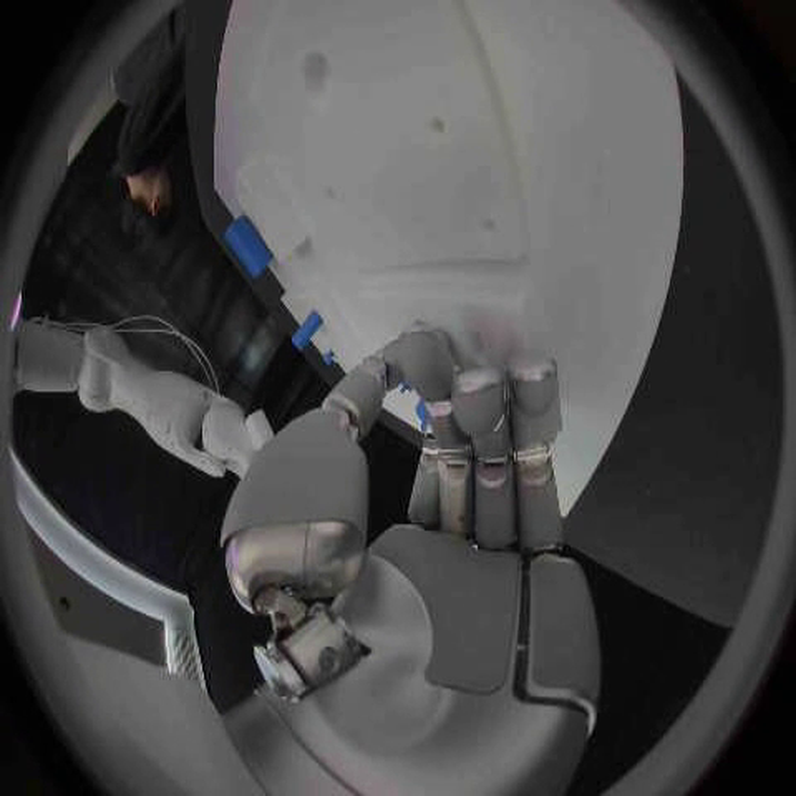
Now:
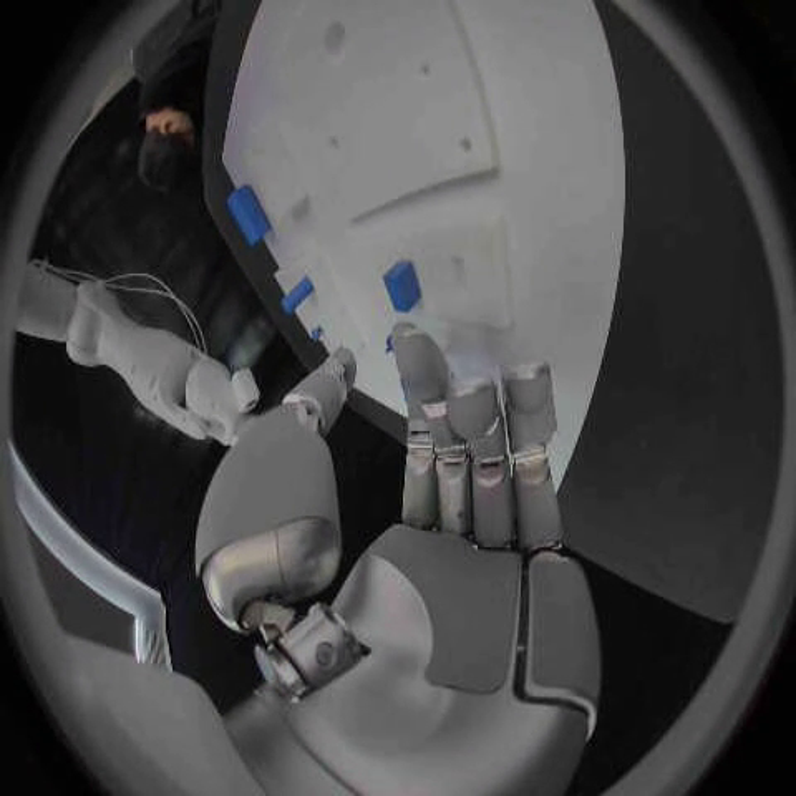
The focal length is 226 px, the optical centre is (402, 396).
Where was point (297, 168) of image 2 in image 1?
[295, 208]
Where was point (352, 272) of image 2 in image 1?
[363, 314]
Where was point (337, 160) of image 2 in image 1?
[338, 211]
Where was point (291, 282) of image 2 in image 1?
[300, 312]
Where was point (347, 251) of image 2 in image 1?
[357, 294]
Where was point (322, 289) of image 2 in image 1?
[333, 324]
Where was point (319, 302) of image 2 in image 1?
[330, 334]
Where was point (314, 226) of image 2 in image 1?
[319, 264]
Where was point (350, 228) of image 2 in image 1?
[359, 275]
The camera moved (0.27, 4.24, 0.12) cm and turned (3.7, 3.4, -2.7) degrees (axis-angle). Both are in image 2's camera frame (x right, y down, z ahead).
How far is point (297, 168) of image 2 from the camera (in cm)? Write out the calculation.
Same point in image 1: (295, 208)
Lens distortion: too large to triangulate
Depth ≈ 13.7 cm
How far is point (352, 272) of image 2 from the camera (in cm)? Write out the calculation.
Same point in image 1: (363, 314)
Lens distortion: too large to triangulate
Depth ≈ 18.7 cm
